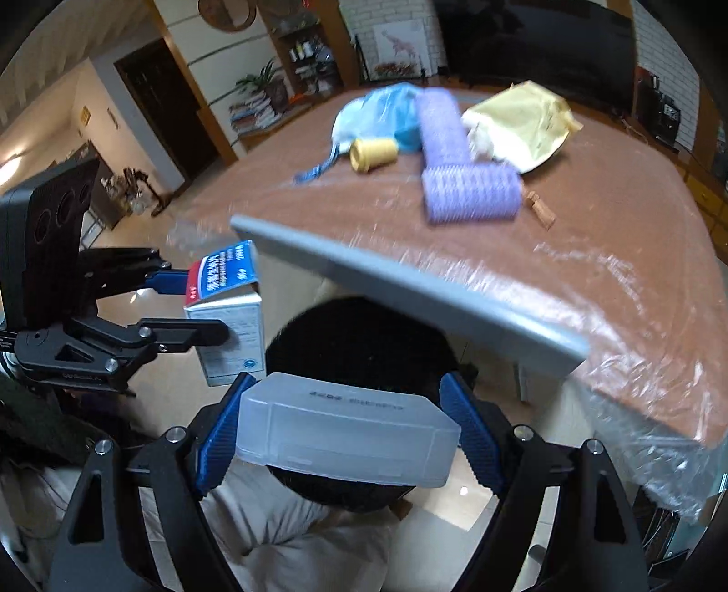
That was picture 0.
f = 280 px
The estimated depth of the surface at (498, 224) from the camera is 179 millimetres.
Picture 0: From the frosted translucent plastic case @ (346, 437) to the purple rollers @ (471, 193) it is 167 millimetres.
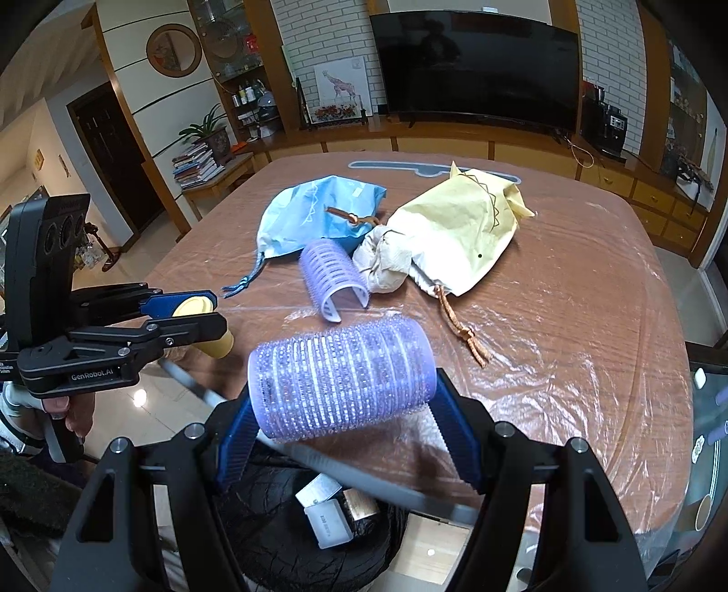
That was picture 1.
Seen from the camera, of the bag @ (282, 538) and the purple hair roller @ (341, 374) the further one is the bag.
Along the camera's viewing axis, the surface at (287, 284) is 256 millimetres out.
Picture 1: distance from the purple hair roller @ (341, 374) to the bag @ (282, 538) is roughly 354 millimetres
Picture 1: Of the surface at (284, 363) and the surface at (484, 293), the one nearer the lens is the surface at (284, 363).
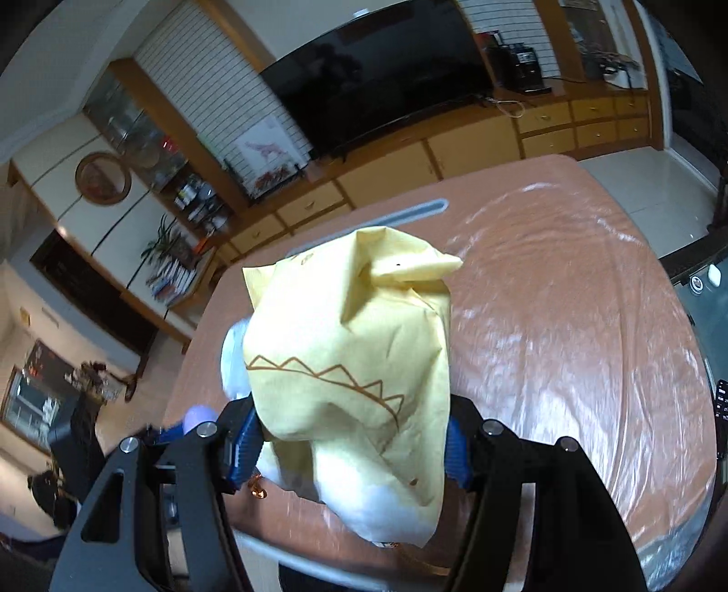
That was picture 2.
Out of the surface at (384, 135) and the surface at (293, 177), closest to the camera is the surface at (384, 135).
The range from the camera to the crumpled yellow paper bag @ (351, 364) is 81 millimetres.
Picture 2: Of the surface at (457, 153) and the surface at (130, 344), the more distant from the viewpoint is the surface at (130, 344).
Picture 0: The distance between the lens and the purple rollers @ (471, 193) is 167 millimetres.
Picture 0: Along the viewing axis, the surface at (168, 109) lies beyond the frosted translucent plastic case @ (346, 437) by 1842 millimetres.
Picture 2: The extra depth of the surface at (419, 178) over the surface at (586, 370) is 1312 millimetres.
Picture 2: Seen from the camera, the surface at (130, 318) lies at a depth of 2520 millimetres.
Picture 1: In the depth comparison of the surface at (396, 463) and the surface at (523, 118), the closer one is the surface at (396, 463).
